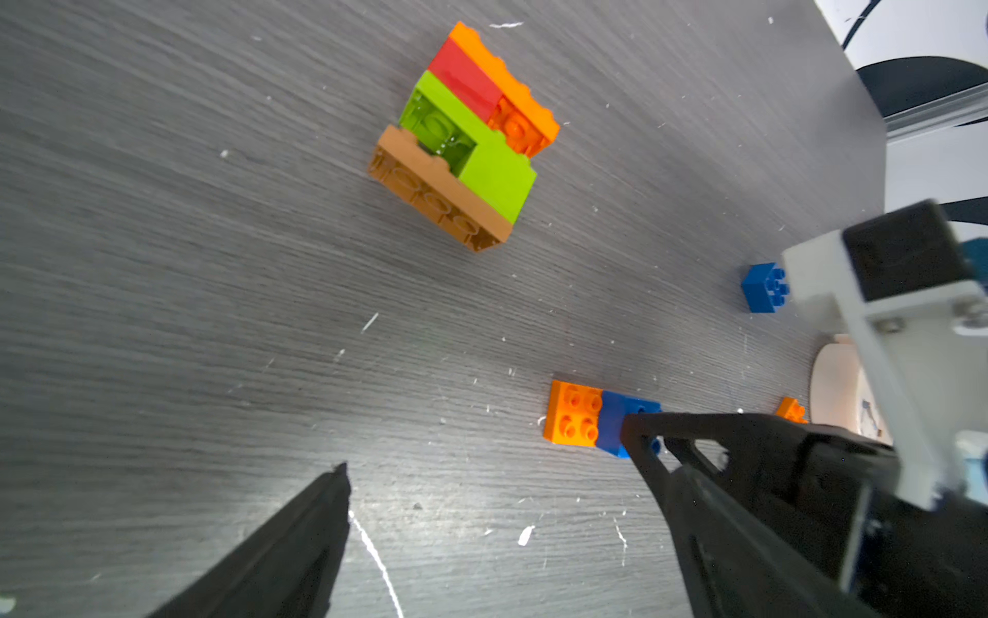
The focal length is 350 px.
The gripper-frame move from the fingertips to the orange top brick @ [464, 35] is 0.6 in left, 4.6 in up and 4.8 in forward.
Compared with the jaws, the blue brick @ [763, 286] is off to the right.
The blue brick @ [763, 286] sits 12.0 in from the camera.
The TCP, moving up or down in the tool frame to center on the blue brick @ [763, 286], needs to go 1.6 in down.
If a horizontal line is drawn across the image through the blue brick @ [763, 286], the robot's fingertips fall below it.
